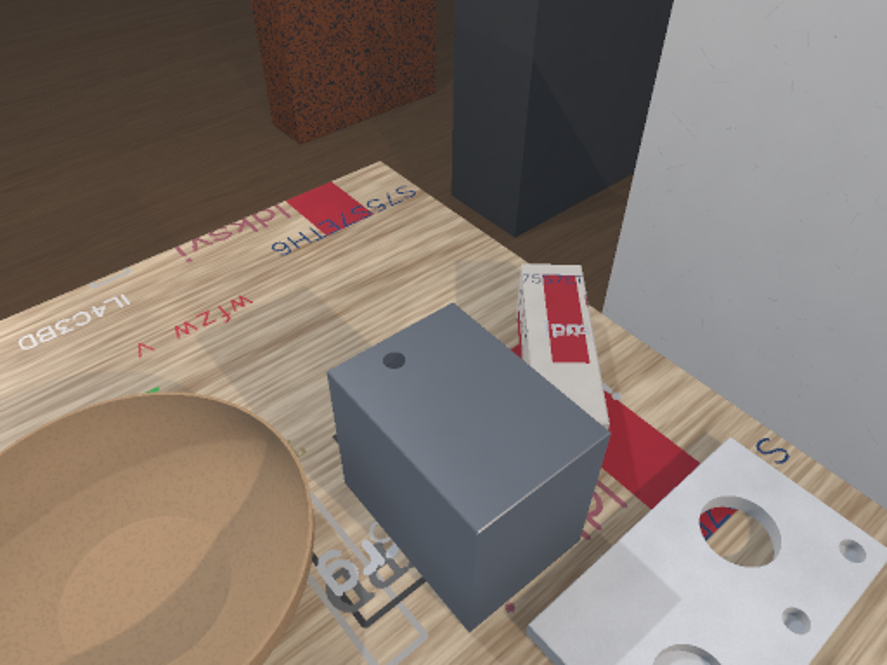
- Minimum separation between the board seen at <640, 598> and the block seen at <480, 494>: 1.3 centimetres
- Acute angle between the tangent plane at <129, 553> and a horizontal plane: 0 deg
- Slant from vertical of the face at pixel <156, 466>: 59 deg
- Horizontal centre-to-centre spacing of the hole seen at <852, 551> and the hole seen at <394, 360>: 19.5 centimetres
